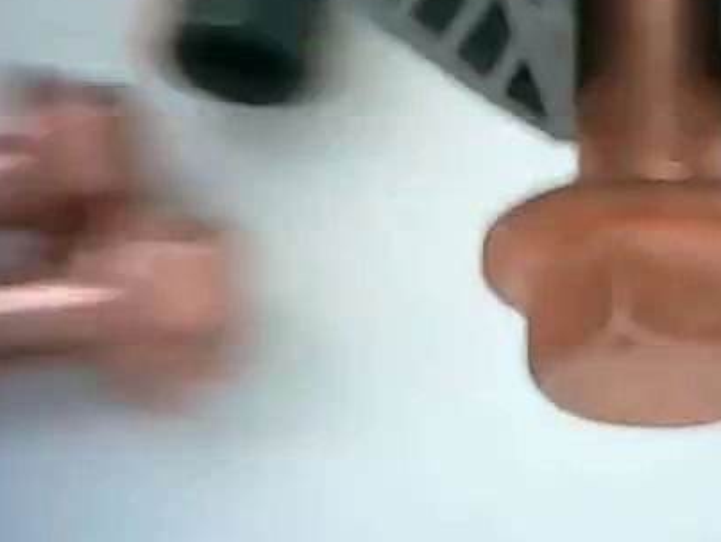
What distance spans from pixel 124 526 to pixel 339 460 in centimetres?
5.8

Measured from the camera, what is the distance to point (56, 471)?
0.667 feet

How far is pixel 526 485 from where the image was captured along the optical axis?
0.20 metres

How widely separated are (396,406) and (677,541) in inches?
3.20

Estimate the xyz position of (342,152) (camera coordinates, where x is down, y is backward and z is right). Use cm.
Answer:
(-2.4, -16.4, -0.4)

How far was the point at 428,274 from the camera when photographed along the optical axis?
0.570ft

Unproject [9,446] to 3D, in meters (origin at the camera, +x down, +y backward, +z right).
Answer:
(0.042, -0.201, -0.083)

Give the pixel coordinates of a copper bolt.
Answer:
[653, 290]

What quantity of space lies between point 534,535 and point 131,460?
0.10m

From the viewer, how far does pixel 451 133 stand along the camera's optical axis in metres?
0.16

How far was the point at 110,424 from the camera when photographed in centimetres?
19.6

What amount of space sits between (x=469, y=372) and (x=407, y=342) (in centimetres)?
1.6

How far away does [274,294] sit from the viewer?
0.18 m

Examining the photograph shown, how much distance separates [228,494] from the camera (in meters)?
0.20

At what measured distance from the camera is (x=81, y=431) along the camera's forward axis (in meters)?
0.20
